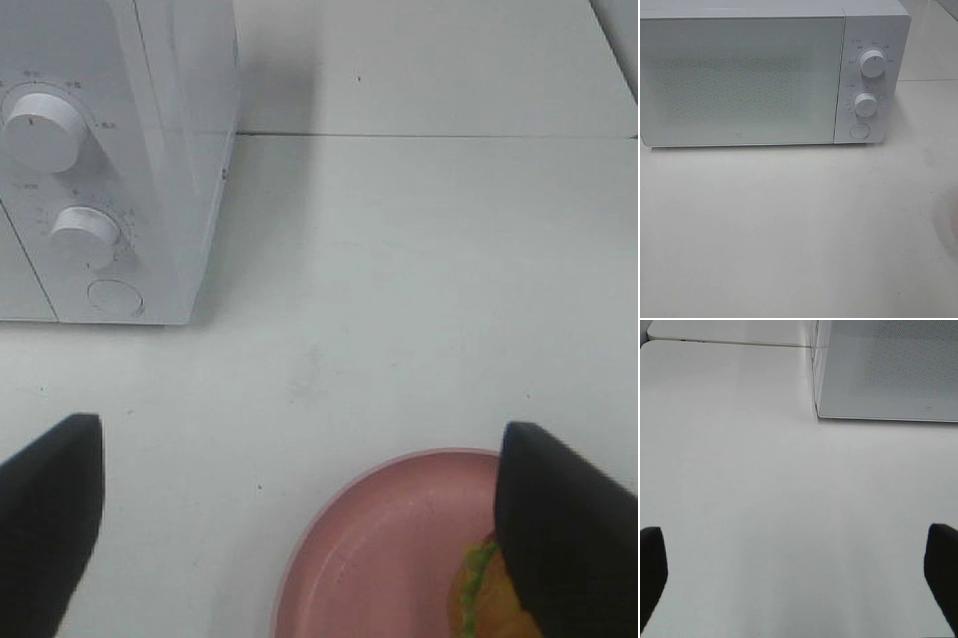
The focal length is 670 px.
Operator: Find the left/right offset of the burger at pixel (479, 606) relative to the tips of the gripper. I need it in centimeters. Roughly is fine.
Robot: right by 8
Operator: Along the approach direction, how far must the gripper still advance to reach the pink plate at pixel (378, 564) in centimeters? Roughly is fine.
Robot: 19
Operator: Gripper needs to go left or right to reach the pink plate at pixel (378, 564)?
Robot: right
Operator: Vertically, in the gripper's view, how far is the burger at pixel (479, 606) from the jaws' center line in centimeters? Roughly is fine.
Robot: down by 16
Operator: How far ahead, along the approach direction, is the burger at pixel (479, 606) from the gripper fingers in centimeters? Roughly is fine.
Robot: 12
